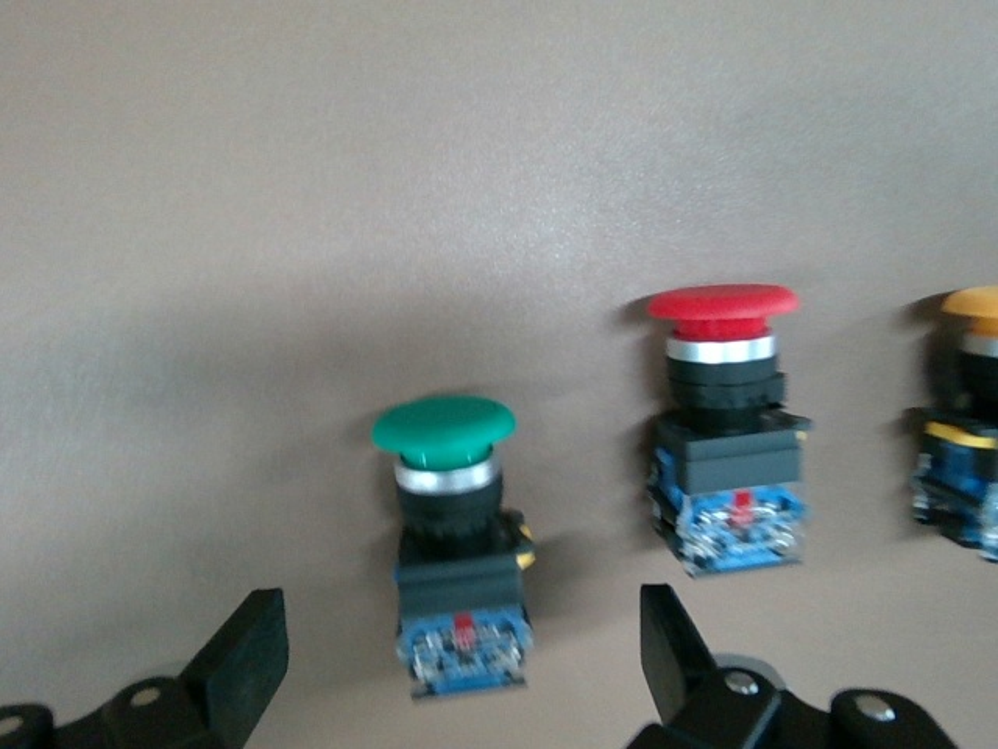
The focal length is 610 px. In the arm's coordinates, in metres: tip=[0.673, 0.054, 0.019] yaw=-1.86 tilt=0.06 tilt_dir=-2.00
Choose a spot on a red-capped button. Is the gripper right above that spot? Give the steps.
Red-capped button: pixel (725, 422)
Where the gripper would land: (462, 596)
Offset right in the picture ≈ 0.071 m
Offset up in the picture ≈ 0.047 m
Picture right, in the arm's axes = (cos(yaw), sin(yaw)) = (cos(-1.86), sin(-1.86)) = (-0.285, -0.958)
Picture up, in the arm's axes = (-sin(yaw), cos(yaw)) = (0.958, -0.285)
Move = offset right * picture right + offset up * picture up = 0.071 * (-0.285, -0.958) + 0.047 * (0.958, -0.285) = (0.025, -0.081) m
New position = tip + move = (0.673, 0.054) + (0.025, -0.081) = (0.698, -0.027) m
Distance to move = sqrt(0.025^2 + (-0.081)^2) = 0.085 m
Lined up (within 0.02 m)? 0.085 >= 0.02, so no
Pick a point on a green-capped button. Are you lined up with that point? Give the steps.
Green-capped button: pixel (445, 539)
Where the gripper would land: (462, 596)
Offset right in the picture ≈ -0.005 m
Offset up in the picture ≈ 0.017 m
Picture right, in the arm's axes = (cos(yaw), sin(yaw)) = (cos(-1.86), sin(-1.86)) = (-0.285, -0.958)
Picture up, in the arm's axes = (-sin(yaw), cos(yaw)) = (0.958, -0.285)
Move = offset right * picture right + offset up * picture up = -0.005 * (-0.285, -0.958) + 0.017 * (0.958, -0.285) = (0.018, 0.000) m
New position = tip + move = (0.673, 0.054) + (0.018, 0.000) = (0.691, 0.054) m
Distance to move = sqrt(0.018^2 + 0.000^2) = 0.018 m
Lined up (within 0.02 m)? 0.018 < 0.02, so yes
